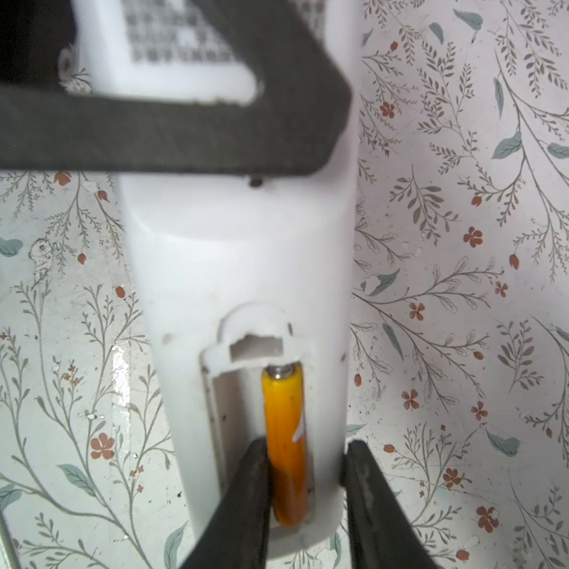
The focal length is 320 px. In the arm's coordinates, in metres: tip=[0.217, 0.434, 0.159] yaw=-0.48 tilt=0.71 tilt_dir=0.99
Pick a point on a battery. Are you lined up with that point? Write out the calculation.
Battery: at (282, 378)
Spot straight below the gripper: (305, 458)
Offset right in the picture ≈ -0.008 m
Offset up in the picture ≈ 0.023 m
Picture right, in the arm's axes = (cos(yaw), sin(yaw)) = (cos(-0.48), sin(-0.48)) = (0.887, -0.462)
Picture up, in the arm's axes = (-sin(yaw), cos(yaw)) = (0.462, 0.887)
Move = offset right × picture right + offset up × picture up = -0.008 × (0.887, -0.462) + 0.023 × (0.462, 0.887) = (0.004, 0.024) m
Target = tip + move = (0.217, 0.434) + (0.004, 0.024) = (0.221, 0.458) m
Length of the move = √(0.004² + 0.024²) = 0.024 m
Lined up (within 0.02 m)? 0.024 ≥ 0.02, so no
